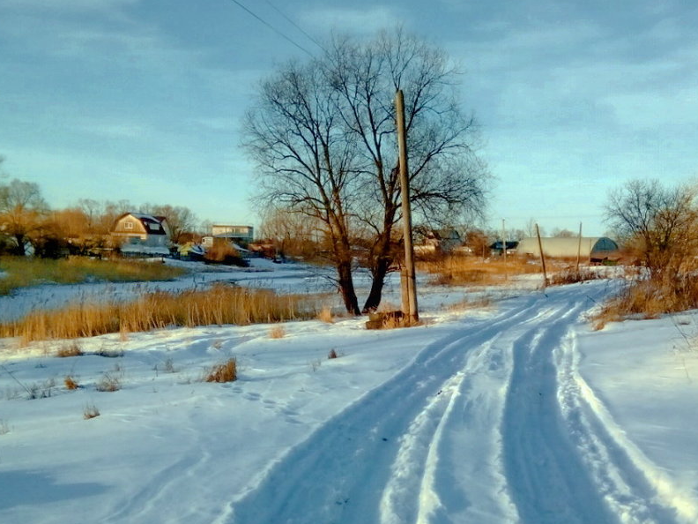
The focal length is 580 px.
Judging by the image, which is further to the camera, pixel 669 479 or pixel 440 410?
pixel 440 410

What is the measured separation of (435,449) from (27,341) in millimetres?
13611

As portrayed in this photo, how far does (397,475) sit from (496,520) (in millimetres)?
1052

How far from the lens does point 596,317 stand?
15507mm

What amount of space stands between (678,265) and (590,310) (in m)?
3.15

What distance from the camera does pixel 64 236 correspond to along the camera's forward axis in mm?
55775

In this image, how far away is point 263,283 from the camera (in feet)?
110

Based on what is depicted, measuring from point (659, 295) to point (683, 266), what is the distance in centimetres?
114

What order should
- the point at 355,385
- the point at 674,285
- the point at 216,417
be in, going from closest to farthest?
the point at 216,417 < the point at 355,385 < the point at 674,285

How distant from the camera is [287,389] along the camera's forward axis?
786 cm

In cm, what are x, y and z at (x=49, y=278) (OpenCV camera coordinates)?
(-1887, 100, 3989)

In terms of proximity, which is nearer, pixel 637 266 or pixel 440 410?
pixel 440 410

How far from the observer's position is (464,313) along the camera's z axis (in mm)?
17833

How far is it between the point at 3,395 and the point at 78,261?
40612 millimetres

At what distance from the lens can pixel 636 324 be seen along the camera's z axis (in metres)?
12.9

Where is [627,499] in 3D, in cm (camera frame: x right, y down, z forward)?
(191, 164, 385)

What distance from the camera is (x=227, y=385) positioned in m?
8.31

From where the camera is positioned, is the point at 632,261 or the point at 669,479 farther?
the point at 632,261

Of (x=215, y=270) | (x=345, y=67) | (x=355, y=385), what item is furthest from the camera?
(x=215, y=270)

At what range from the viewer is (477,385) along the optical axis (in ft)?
25.5

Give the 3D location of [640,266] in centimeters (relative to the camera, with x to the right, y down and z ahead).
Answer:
(875, 16, 1664)

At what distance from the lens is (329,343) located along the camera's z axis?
12.7 m

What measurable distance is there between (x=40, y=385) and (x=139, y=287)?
17.1 meters
